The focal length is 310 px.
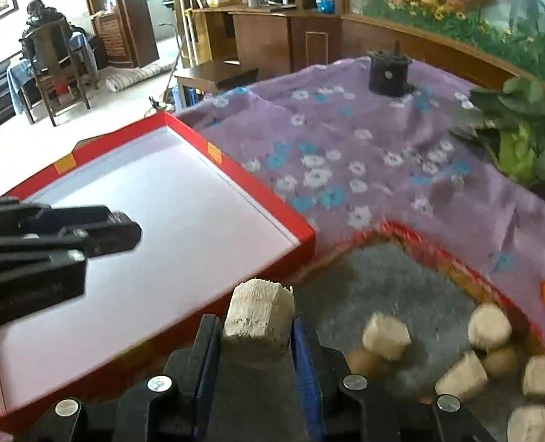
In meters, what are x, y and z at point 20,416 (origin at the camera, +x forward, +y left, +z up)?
(0.110, 0.147, -0.112)

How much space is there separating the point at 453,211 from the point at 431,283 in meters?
0.096

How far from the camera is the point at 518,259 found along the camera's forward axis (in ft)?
0.666

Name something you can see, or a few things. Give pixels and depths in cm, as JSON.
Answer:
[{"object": "pale chunk", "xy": [259, 317], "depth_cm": 10.9}, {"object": "grey mat", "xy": [424, 291], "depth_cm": 18.5}]

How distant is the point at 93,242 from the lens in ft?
0.454

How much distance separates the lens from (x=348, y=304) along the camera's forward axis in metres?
0.186

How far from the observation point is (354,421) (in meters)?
0.064

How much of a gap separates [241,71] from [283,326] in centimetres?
145.8

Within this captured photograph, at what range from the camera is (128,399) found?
62 millimetres

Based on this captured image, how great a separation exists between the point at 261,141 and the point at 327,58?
1266mm

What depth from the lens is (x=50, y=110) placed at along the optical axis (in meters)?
2.294

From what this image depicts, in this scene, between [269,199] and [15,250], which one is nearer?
[15,250]

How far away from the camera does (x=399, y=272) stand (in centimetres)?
19.5

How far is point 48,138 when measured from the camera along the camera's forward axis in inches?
82.98

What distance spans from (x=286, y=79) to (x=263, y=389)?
0.429m

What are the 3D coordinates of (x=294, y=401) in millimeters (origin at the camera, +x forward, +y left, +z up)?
(146, -13, -96)

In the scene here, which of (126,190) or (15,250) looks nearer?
(15,250)

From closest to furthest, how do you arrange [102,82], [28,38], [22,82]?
[28,38], [22,82], [102,82]
